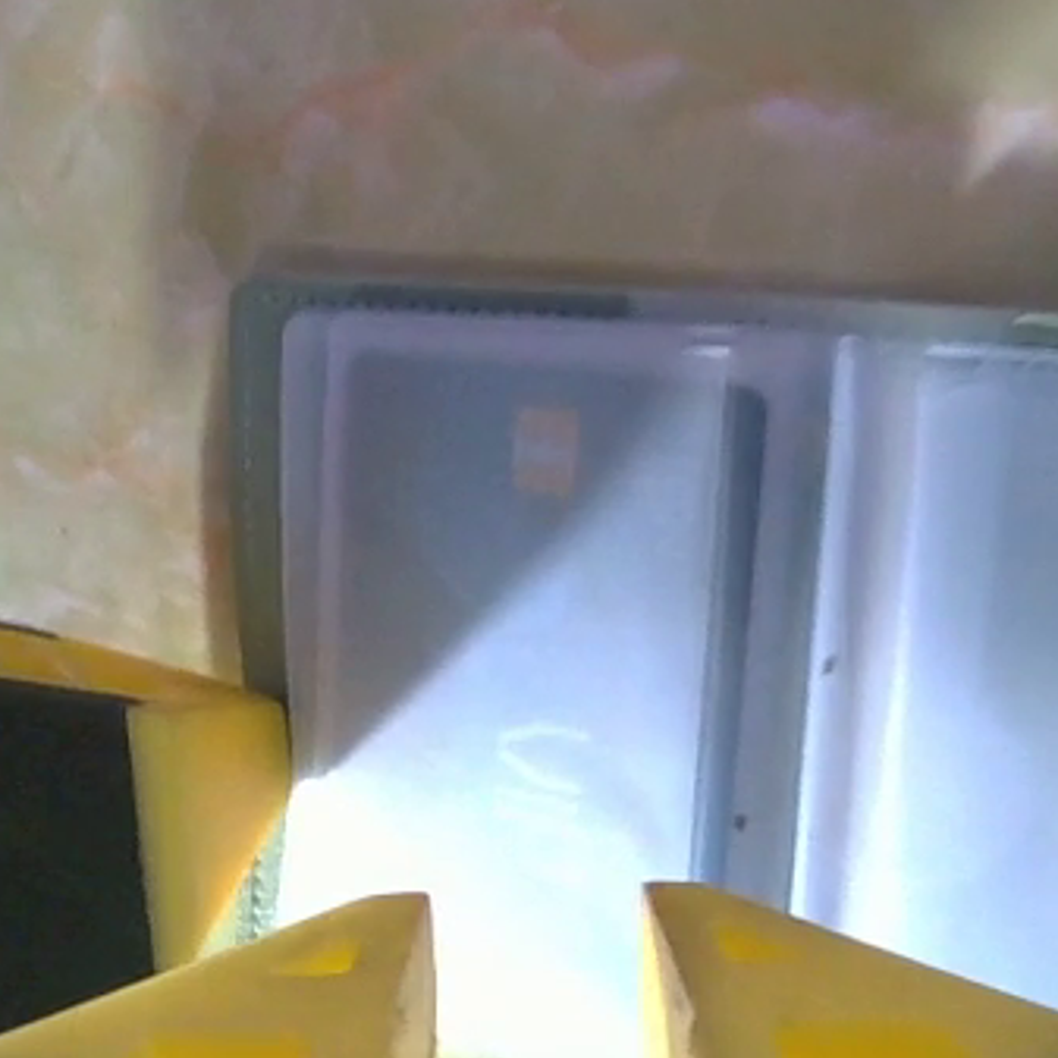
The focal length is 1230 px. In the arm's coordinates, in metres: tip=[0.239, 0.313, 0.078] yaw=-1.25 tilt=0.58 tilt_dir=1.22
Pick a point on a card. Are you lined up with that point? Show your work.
Card: pixel (538, 563)
Going straight down, the gripper lands at: (750, 744)
Gap right in the image ≈ -0.026 m
Gap up in the image ≈ 0.020 m
Image right, in the arm's axes = (cos(yaw), sin(yaw)) = (cos(-1.25), sin(-1.25)) = (0.315, -0.949)
Image up, in the arm's axes = (-sin(yaw), cos(yaw)) = (0.949, 0.315)
Move = gap right × image right + gap up × image up = -0.026 × (0.315, -0.949) + 0.020 × (0.949, 0.315) = (0.011, 0.031) m
Target = tip + move = (0.239, 0.313) + (0.011, 0.031) = (0.250, 0.344) m
Distance to move = √(0.011² + 0.031²) = 0.033 m
Lined up (within 0.02 m)? 0.033 ≥ 0.02, so no
